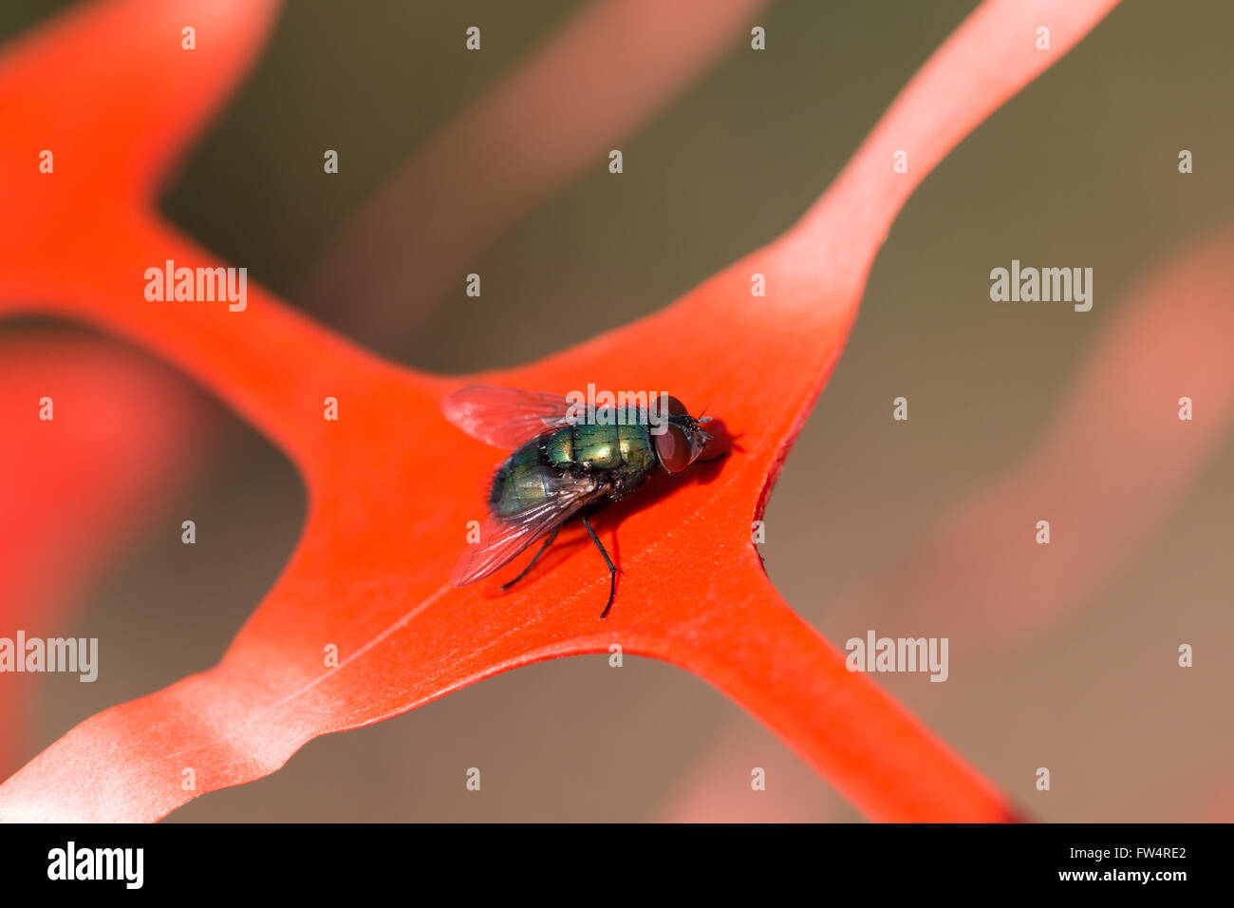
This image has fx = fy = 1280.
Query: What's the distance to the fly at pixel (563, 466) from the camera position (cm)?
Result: Depth: 4.9 cm.
